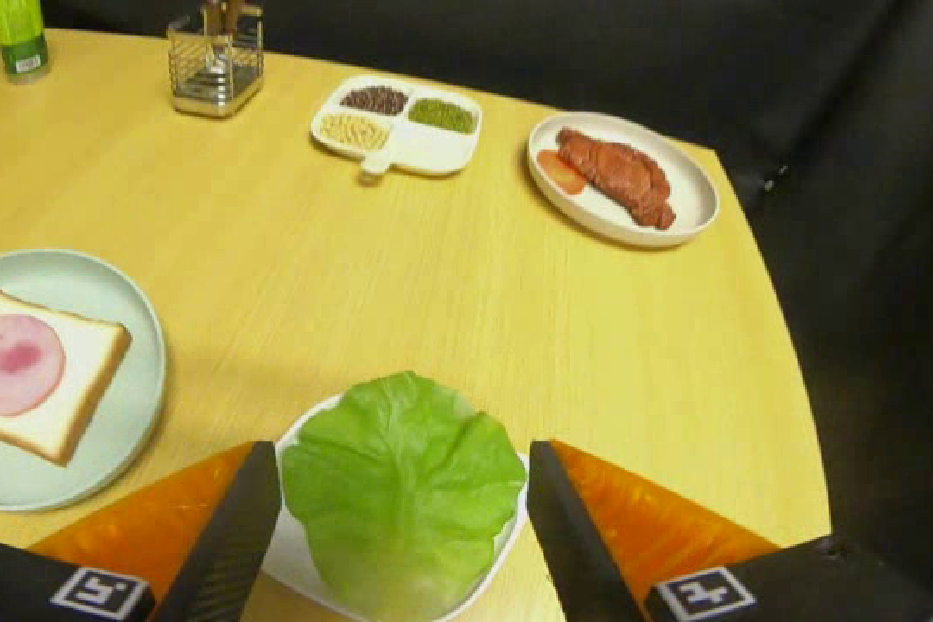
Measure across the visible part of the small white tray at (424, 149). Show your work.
Actual size: about 15.9 cm
Edges: (318, 110), (474, 149)
Apparent size = sqrt((474 - 318)^2 + (149 - 110)^2) = 161 px
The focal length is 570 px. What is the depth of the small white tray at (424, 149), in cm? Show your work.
Distance from the camera = focal length * actual size / apparent size = 570 * 15.9 / 161 = 56.3 cm
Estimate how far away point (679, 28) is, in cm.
63.4
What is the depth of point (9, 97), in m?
0.53
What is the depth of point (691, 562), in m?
0.08
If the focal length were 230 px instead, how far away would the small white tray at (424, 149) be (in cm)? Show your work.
Distance from the camera = focal length * actual size / apparent size = 230 * 15.9 / 161 = 22.7 cm
